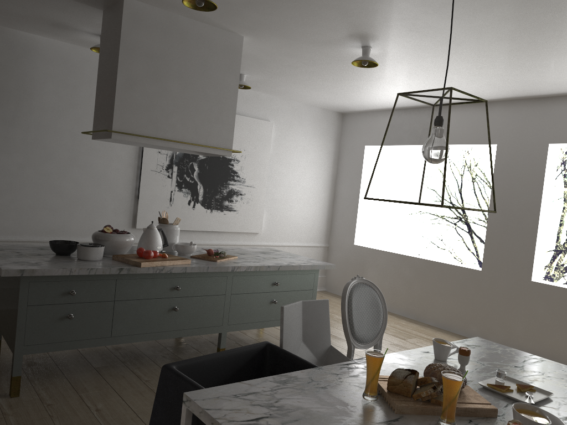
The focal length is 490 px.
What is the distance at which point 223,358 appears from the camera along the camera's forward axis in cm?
198

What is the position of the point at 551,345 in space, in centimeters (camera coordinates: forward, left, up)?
(433, -236, -118)

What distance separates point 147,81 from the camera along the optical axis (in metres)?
3.22

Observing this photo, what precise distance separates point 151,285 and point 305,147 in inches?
139

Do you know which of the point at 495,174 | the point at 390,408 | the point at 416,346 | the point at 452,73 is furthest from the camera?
the point at 495,174

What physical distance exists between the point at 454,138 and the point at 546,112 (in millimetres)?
940

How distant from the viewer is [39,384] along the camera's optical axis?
2853 millimetres

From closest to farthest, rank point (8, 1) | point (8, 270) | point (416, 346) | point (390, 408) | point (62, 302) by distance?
point (390, 408) → point (8, 270) → point (62, 302) → point (8, 1) → point (416, 346)

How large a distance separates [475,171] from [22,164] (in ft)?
14.9

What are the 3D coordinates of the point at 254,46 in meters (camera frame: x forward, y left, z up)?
(3.85, 0.23, 1.31)

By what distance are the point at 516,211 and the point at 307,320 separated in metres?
3.10

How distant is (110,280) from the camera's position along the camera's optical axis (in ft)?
9.58

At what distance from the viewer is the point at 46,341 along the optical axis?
108 inches

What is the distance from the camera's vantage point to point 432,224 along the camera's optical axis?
583 cm

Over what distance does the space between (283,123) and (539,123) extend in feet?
9.05

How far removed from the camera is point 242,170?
18.3 feet

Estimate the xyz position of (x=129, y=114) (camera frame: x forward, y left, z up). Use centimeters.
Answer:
(317, 99, 63)

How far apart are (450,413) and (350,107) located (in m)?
4.86

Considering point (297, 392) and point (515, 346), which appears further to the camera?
point (515, 346)

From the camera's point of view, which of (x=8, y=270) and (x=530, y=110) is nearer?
(x=8, y=270)

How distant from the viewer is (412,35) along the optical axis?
3.23m

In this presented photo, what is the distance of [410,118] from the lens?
157 centimetres

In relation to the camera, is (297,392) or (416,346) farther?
(416,346)
